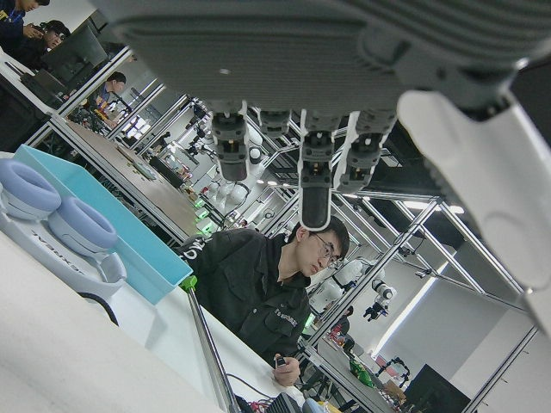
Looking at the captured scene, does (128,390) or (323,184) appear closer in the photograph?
(323,184)

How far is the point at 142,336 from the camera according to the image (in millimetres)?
690

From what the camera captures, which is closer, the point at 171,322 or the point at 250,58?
the point at 250,58

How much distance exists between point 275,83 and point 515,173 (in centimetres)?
5.5

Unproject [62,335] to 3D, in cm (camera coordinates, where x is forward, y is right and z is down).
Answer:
(37.3, -20.1, 12.3)

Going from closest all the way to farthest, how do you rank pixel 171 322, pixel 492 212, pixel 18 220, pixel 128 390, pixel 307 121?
pixel 492 212, pixel 307 121, pixel 128 390, pixel 18 220, pixel 171 322

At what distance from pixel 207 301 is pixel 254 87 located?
4.425ft

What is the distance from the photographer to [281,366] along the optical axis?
1.026 meters

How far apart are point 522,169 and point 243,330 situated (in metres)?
1.387

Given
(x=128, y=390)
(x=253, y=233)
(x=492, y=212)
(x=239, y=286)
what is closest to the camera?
(x=492, y=212)

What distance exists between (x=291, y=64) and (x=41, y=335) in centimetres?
36.7

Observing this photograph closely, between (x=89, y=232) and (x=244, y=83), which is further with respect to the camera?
(x=89, y=232)

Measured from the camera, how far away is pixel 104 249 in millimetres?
742

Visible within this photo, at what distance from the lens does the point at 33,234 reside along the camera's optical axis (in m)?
0.605

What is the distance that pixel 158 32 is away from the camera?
0.080 meters

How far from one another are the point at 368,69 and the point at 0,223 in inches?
24.52

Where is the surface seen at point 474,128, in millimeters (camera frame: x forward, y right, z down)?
(74, 37, -14)

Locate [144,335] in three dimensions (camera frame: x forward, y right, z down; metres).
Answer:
(0.699, -0.233, 0.230)

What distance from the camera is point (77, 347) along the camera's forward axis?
14.71 inches

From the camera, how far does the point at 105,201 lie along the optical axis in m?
0.965

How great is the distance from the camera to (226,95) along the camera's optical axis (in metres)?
0.102

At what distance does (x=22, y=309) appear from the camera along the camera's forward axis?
1.187 ft
